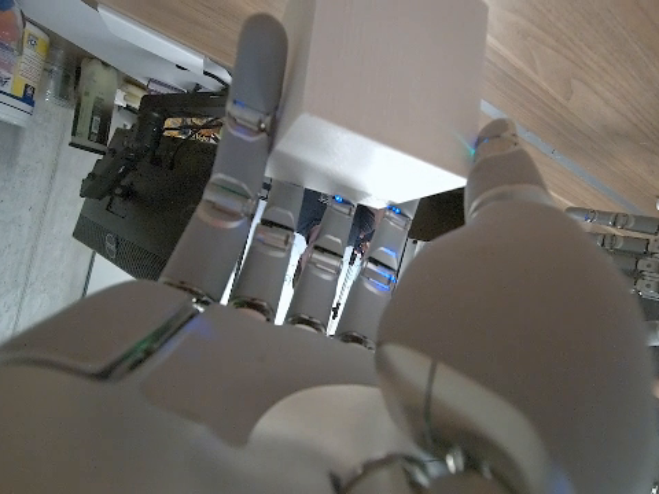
Please report the distance between the lens and the spot at pixel (652, 169).
=> 14.5 inches
Please report the distance between the lens and the spot at pixel (176, 109).
=> 25.0 inches
Please report the distance between the lens and the spot at pixel (162, 250).
=> 30.6 inches
Please report the distance between the lens and the spot at pixel (67, 111).
=> 49.8 inches
Please report the distance between the lens and the spot at pixel (137, 18).
=> 17.7 inches
